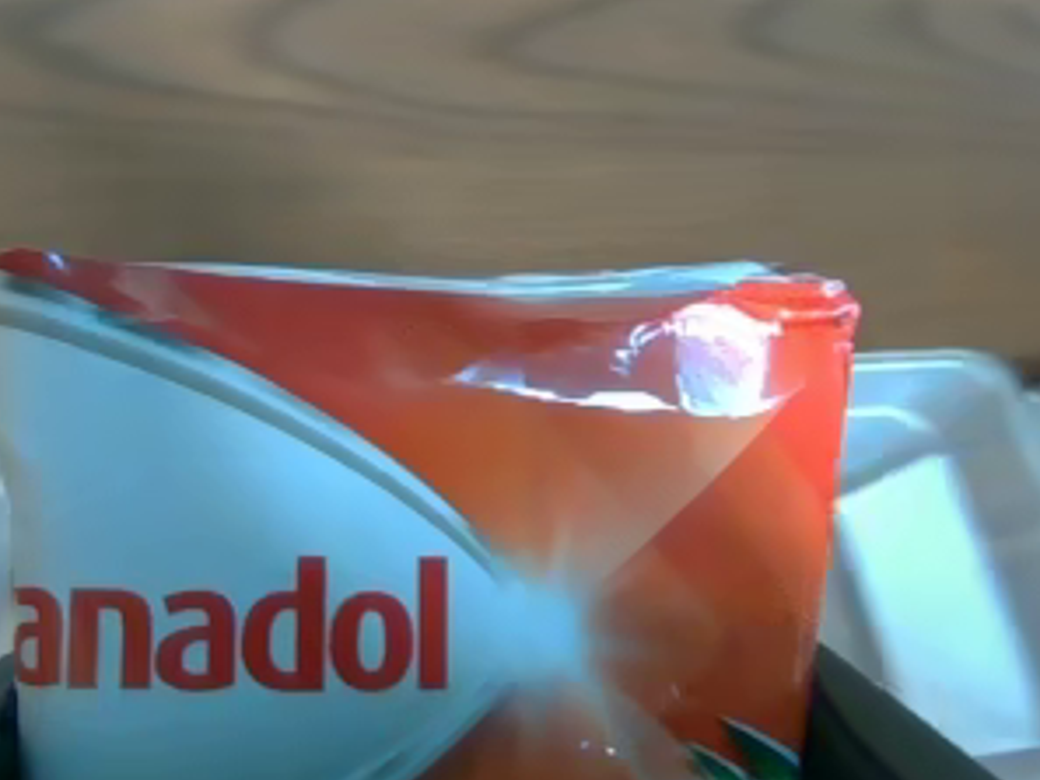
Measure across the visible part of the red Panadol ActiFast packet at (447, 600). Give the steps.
True span ≈ 5.6 cm
Edge pixels: (16, 592), (818, 607)
Span in the image = √((818 - 16)² + (607 - 592)²) = 802 px
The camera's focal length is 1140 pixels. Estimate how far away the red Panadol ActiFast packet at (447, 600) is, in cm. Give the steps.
Depth = focal length × true span / span in the image = 1140 × 5.6 / 802 = 8.0 cm
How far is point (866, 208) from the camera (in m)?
0.500
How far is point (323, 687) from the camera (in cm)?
7.7
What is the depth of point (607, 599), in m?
0.079
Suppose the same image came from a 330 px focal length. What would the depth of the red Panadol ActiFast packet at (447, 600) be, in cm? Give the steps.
Depth = focal length × true span / span in the image = 330 × 5.6 / 802 = 2.3 cm
